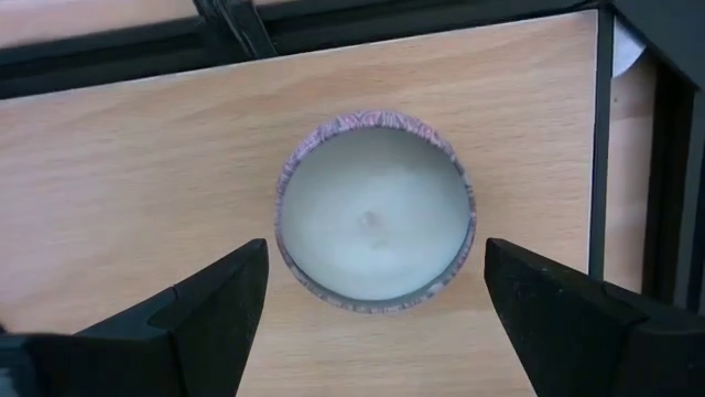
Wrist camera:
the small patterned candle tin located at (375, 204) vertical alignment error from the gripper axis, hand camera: up: 0.5 in
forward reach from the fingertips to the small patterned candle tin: 0.4 in
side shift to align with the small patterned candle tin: left: 0.1 in
